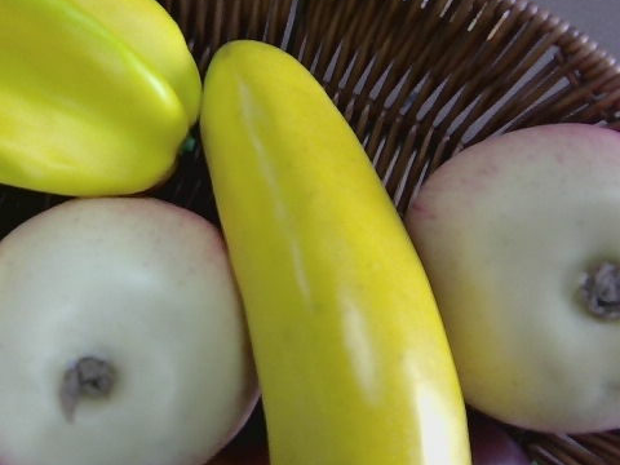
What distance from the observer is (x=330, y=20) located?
0.186 m

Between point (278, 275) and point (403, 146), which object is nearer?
point (278, 275)

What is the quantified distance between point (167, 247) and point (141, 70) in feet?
0.150

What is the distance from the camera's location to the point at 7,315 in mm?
131

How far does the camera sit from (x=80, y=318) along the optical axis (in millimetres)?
129

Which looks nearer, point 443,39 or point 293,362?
point 293,362

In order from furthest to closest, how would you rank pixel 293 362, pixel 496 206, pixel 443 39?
1. pixel 443 39
2. pixel 496 206
3. pixel 293 362

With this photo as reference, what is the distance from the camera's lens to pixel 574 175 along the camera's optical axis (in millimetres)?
137

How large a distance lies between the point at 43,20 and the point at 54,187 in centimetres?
4.1

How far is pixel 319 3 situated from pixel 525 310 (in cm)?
11.0

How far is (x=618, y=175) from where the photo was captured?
0.443 ft

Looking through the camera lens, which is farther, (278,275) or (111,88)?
(111,88)

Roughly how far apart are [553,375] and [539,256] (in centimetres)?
2.7

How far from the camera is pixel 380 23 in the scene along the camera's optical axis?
0.604ft

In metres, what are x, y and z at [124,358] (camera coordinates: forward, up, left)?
(0.129, -0.027, 0.040)

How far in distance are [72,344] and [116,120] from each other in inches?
2.20

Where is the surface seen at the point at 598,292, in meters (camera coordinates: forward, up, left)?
(0.132, -0.013, -0.063)

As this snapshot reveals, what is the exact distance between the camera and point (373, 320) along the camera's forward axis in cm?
11.4

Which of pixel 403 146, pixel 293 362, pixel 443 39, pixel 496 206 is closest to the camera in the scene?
pixel 293 362

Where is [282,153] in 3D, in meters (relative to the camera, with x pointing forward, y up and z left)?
(0.130, 0.017, 0.006)

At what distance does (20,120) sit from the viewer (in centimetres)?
14.3

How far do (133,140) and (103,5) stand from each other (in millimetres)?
34

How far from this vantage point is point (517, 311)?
134mm
